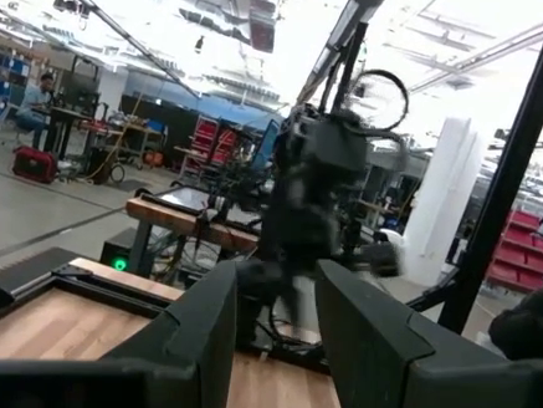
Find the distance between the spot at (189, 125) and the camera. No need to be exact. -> 5.8 m
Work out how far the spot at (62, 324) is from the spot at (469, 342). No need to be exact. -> 0.7 m
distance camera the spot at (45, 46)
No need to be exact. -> 5.4 m
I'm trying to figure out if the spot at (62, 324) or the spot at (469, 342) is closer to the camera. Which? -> The spot at (469, 342)
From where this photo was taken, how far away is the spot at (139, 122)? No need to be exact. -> 5.8 m
